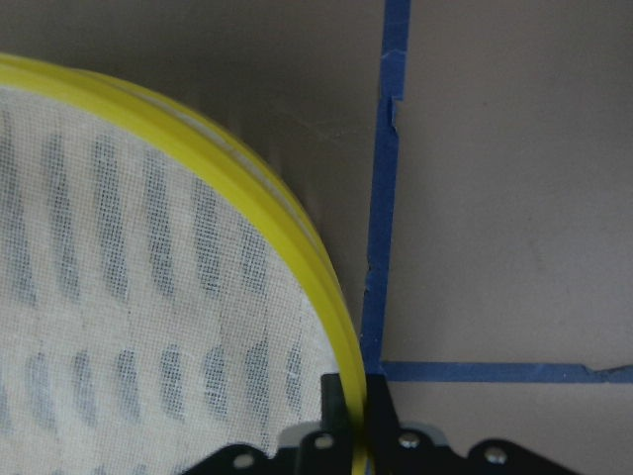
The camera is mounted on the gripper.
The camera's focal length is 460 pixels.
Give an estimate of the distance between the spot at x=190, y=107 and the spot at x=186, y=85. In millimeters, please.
8 millimeters
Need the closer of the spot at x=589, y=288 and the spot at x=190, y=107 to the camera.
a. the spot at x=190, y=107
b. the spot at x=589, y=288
a.
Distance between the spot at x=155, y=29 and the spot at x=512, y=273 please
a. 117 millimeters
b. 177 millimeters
b.
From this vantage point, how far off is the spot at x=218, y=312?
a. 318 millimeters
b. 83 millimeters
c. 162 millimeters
c.
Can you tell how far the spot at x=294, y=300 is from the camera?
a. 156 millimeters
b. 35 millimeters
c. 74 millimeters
a.
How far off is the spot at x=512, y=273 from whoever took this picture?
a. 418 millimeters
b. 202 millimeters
b.
